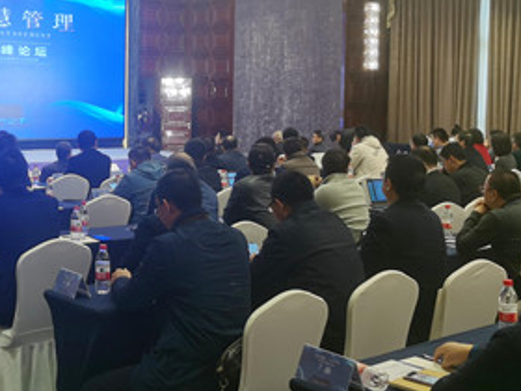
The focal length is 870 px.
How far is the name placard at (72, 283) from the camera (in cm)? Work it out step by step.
Edges: (51, 290), (88, 290)
Actual size ≈ 16.4 cm
Size in the image = 88 − 51 = 37 px
Distance = focal length × actual size ÷ size in the image = 870 × 16.4 ÷ 37 = 385.6 cm
